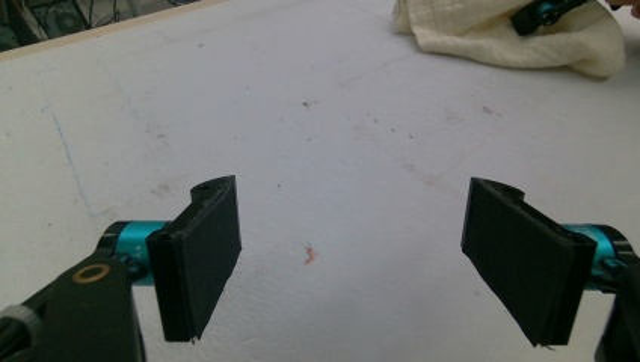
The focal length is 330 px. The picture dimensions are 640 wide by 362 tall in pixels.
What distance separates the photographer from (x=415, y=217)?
0.195m

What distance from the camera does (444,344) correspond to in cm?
14.9

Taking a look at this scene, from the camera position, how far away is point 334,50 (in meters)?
0.332

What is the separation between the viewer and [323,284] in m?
0.169

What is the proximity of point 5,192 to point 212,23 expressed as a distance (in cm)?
26.6

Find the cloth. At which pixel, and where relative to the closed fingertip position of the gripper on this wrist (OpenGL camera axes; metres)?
(491, 33), offset (0.154, 0.148, -0.197)

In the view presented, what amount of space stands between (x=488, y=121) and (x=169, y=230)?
252mm

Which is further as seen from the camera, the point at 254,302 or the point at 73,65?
the point at 73,65

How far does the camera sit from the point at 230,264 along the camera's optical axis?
95 millimetres

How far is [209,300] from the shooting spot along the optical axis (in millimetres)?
80

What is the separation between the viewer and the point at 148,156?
0.233 meters

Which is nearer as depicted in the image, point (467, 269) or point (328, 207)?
point (467, 269)

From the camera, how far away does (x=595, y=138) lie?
240 mm

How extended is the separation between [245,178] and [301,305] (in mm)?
94

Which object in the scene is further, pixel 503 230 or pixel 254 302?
pixel 254 302

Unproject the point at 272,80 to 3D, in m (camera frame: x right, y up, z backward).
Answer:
(-0.043, 0.091, -0.296)

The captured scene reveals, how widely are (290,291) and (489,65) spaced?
11.09 inches

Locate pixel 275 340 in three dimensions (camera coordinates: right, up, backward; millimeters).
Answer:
(-21, -74, -151)
